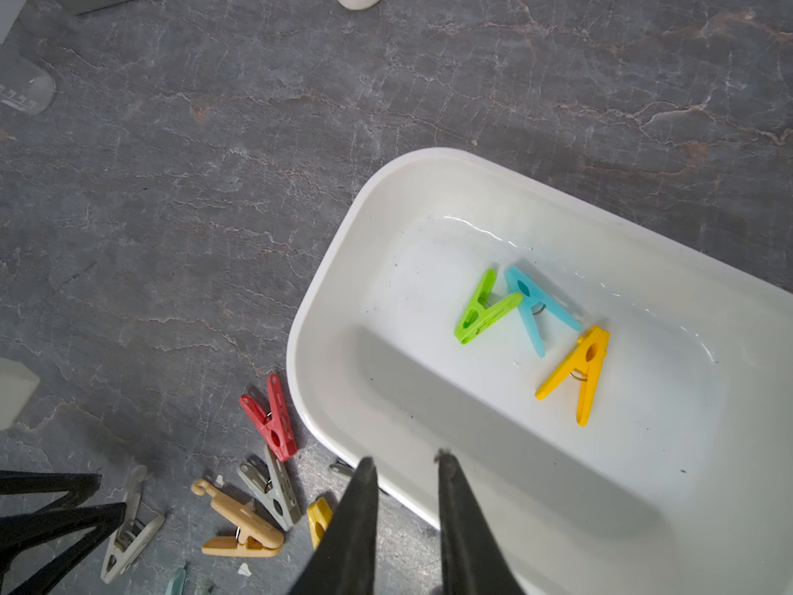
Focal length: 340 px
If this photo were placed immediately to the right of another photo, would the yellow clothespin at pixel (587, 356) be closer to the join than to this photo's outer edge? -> no
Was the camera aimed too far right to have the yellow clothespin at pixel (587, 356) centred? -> no
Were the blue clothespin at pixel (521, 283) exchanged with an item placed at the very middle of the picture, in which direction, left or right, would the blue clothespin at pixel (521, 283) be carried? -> left
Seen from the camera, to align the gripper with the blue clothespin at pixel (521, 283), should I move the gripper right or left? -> right
